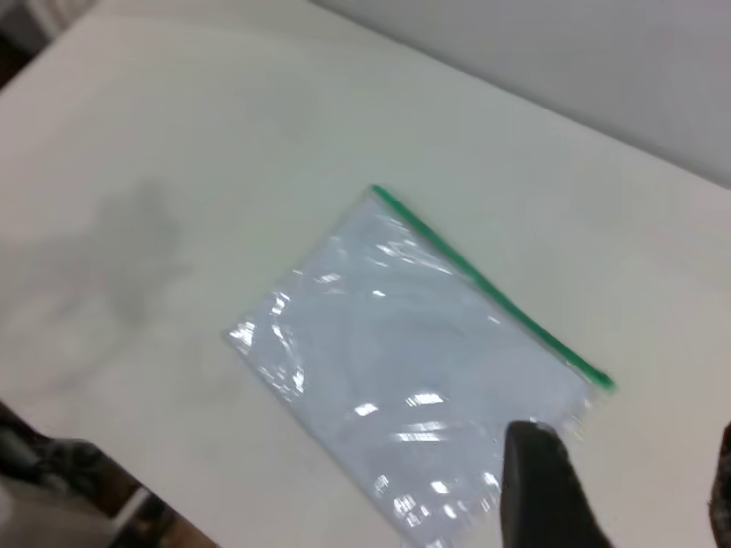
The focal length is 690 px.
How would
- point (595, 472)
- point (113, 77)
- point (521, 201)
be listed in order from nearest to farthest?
point (595, 472)
point (521, 201)
point (113, 77)

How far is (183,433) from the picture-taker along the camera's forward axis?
0.69 meters

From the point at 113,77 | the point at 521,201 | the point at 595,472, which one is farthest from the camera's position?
the point at 113,77

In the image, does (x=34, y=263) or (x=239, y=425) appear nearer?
(x=239, y=425)

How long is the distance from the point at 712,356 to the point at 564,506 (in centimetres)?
62.8

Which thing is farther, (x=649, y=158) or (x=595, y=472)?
(x=649, y=158)

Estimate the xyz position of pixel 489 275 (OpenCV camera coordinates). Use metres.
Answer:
(0.133, -0.004, 0.711)

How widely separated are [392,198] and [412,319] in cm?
14.5

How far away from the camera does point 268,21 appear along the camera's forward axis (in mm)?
899

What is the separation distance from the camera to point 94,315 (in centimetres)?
75.4

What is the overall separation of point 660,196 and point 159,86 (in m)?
0.60

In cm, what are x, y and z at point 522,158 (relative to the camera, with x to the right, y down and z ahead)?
(17.8, -13.3, 76.2)

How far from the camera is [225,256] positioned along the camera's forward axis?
763mm

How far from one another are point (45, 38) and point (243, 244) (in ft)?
1.81

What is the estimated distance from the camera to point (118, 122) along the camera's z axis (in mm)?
863

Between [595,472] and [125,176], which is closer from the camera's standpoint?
[595,472]

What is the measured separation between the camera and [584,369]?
2.159 ft

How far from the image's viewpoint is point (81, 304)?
762 millimetres

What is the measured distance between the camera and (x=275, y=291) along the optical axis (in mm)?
735

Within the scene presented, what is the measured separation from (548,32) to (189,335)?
0.48m

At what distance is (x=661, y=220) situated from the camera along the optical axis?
709 millimetres

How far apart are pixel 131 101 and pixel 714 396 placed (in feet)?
2.39

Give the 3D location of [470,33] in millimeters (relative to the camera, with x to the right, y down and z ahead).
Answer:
(123, -274, 776)
